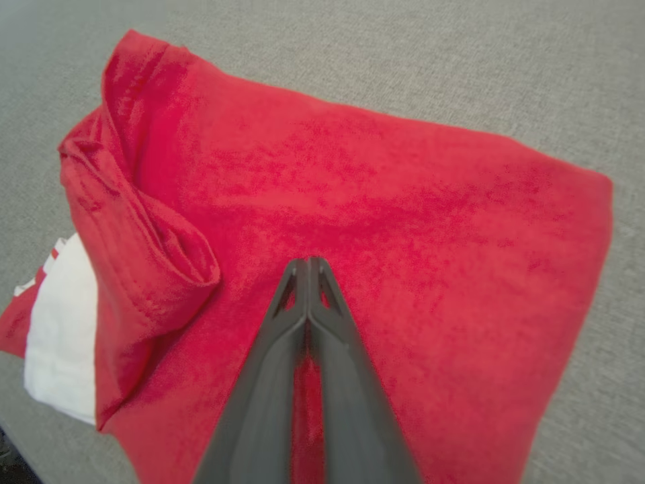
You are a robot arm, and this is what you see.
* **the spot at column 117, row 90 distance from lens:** 14.7 cm
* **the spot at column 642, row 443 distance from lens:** 10.7 cm
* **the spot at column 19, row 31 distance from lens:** 30.4 cm
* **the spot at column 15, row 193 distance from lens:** 19.5 cm
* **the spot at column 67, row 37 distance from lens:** 27.3 cm
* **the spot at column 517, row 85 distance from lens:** 18.0 cm
